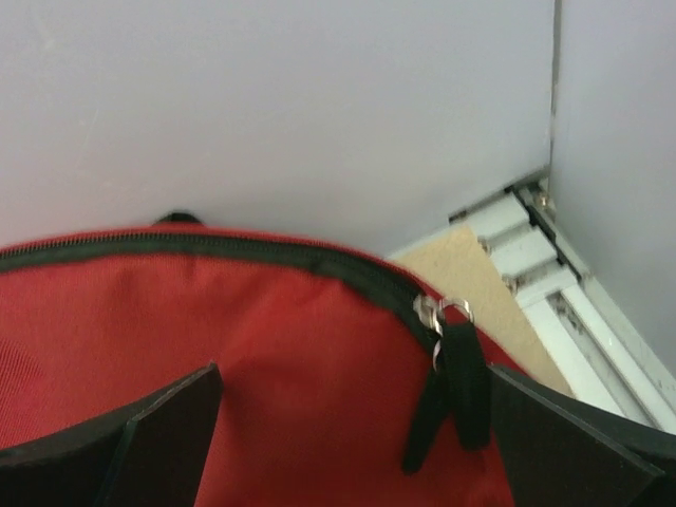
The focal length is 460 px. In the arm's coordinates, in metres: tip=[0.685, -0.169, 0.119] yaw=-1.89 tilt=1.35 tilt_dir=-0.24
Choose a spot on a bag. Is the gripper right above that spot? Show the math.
Bag: pixel (69, 326)
Going straight down, the gripper lands at: (351, 372)
Error right in the picture ~ -0.082 m
Error up in the picture ~ 0.012 m
Picture right, in the arm's axes = (cos(yaw), sin(yaw)) = (cos(-1.89), sin(-1.89)) = (-0.314, -0.949)
Picture up, in the arm's axes = (-sin(yaw), cos(yaw)) = (0.949, -0.314)
Move = error right * picture right + error up * picture up = -0.082 * (-0.314, -0.949) + 0.012 * (0.949, -0.314) = (0.037, 0.074) m
Target = tip + move = (0.685, -0.169) + (0.037, 0.074) = (0.722, -0.095) m
Length of the move = sqrt(0.037**2 + 0.074**2) = 0.083 m
Lined up (within 0.02 m)? 0.083 >= 0.02, so no
